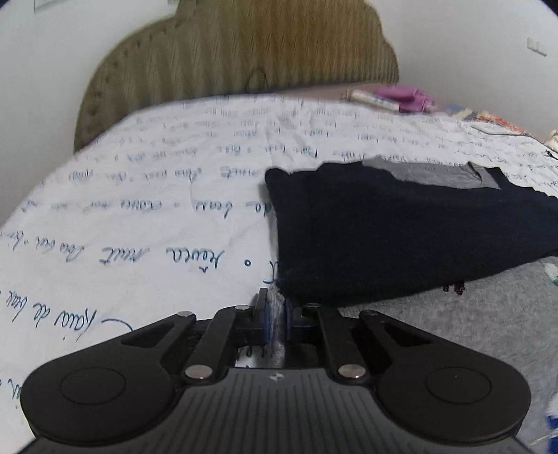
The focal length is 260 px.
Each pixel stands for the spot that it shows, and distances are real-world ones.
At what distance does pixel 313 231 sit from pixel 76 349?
0.170 m

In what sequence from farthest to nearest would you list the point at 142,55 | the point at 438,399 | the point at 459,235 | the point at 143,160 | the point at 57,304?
1. the point at 142,55
2. the point at 143,160
3. the point at 459,235
4. the point at 57,304
5. the point at 438,399

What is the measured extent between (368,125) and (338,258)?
13.97 inches

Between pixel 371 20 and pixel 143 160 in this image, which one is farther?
pixel 371 20

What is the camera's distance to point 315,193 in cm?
20.8

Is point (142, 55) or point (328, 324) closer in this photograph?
point (328, 324)

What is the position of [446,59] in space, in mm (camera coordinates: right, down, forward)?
(1262, -1276, 1288)

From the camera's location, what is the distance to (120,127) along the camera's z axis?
0.431 metres

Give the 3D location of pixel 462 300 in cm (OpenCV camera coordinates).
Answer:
(11.9, 4.3, 13.2)

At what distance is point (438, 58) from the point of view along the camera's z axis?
1333 mm

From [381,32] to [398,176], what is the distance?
1.681 metres

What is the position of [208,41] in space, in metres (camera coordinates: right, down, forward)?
(-0.218, -0.621, 0.660)

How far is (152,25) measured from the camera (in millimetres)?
522

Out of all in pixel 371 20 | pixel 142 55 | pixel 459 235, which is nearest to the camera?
pixel 459 235

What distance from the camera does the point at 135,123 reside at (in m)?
0.441

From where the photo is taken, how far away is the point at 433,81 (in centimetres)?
146.7

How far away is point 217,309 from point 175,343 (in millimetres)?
67

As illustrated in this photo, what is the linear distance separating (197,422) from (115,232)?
195 millimetres

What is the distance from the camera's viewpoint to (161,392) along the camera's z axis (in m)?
0.049

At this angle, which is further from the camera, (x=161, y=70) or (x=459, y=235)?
(x=161, y=70)

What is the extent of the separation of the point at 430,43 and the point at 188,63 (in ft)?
5.910

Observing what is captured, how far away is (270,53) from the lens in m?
0.841

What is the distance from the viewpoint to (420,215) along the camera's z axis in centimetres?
18.7
